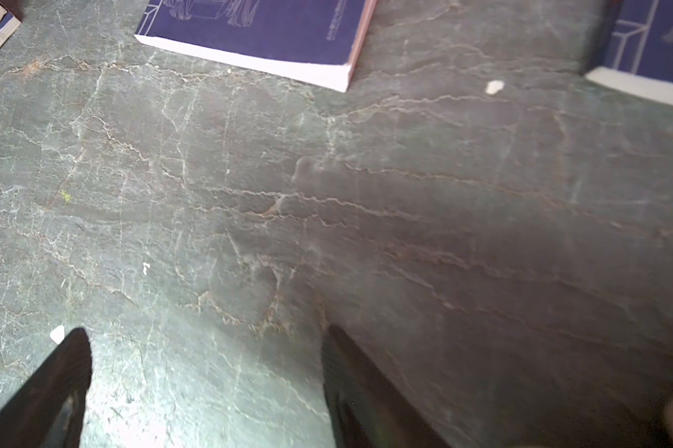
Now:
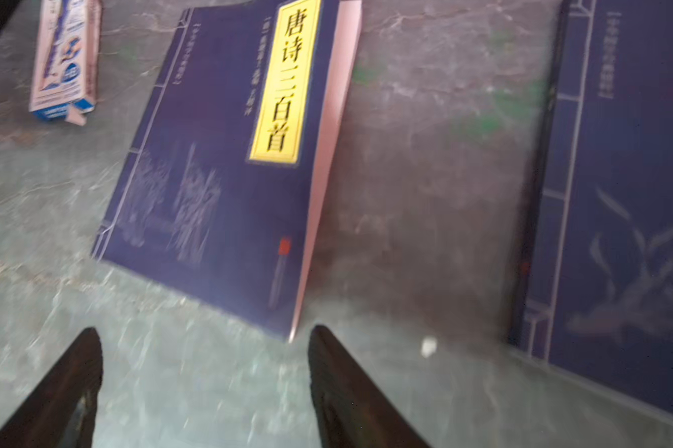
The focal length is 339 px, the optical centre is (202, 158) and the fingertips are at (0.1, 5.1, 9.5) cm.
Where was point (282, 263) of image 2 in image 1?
[344, 1]
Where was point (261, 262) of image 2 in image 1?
[320, 6]
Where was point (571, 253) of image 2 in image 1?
out of view
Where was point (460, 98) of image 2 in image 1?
out of view
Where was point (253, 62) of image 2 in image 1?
out of view
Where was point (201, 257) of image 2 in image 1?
[253, 17]
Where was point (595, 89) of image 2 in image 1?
out of view
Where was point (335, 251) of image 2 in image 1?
[397, 12]
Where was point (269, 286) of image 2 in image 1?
[328, 23]
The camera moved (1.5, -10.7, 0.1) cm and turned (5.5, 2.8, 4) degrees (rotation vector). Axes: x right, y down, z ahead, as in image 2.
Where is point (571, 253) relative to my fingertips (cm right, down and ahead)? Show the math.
In image 1: out of view, so can't triangulate
Depth by eye: about 14.9 cm
Right of the camera: about 16.3 cm
Down from the camera: about 4.0 cm
From the fingertips = (right, down, depth) - fingertips = (16.3, 4.0, 14.9) - (0.1, 5.1, 9.5) = (16.2, -1.1, 5.4) cm
Between the fingers? no
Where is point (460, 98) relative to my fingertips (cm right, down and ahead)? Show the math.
In image 1: out of view, so can't triangulate
Depth by eye: about 19.3 cm
Right of the camera: about 14.7 cm
Down from the camera: about -3.2 cm
From the fingertips = (right, down, depth) - fingertips = (14.7, -3.2, 19.3) - (0.1, 5.1, 9.5) = (14.6, -8.3, 9.8) cm
Between the fingers? no
